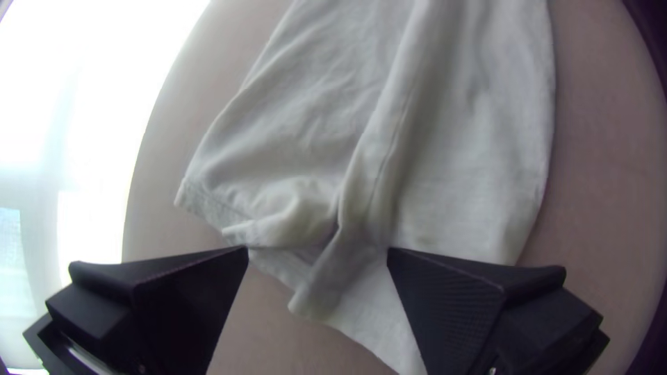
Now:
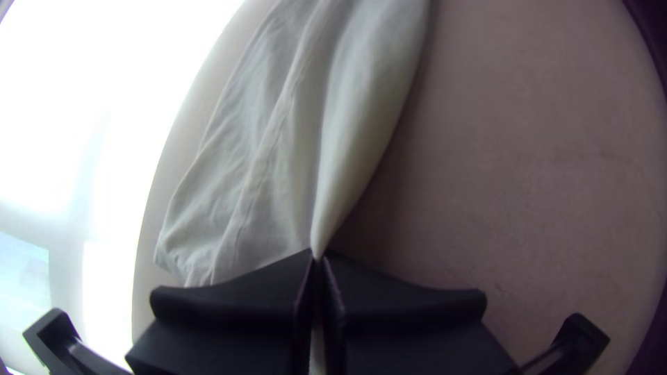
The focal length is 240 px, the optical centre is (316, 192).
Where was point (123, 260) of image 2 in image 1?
[111, 211]
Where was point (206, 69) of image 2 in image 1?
out of view
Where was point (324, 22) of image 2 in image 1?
out of view
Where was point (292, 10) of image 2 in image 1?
out of view
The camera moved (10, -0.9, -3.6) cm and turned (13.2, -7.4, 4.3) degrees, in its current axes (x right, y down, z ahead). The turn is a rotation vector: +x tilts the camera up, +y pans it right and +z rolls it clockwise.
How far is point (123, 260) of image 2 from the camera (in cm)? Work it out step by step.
Match in image 1: (111, 211)
Lens distortion: too large to triangulate
Depth by eye ≈ 40.9 cm
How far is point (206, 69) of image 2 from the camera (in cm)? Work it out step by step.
Match in image 1: out of view, so can't triangulate
Depth by eye ≈ 34.6 cm
